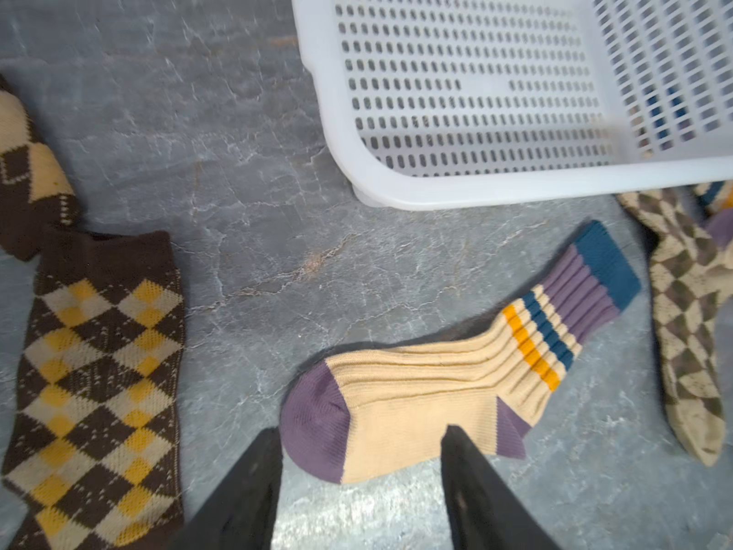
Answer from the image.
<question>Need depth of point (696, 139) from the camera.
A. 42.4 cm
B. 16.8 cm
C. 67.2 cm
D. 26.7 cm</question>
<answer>D</answer>
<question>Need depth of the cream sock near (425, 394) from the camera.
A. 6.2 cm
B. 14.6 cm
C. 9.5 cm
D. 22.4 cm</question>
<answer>D</answer>
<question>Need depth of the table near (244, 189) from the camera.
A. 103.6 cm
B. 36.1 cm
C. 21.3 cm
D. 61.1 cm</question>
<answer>C</answer>
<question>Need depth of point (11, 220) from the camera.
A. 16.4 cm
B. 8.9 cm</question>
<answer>A</answer>
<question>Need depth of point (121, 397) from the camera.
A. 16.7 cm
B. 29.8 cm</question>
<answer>A</answer>
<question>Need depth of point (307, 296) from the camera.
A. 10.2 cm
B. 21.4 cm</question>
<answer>B</answer>
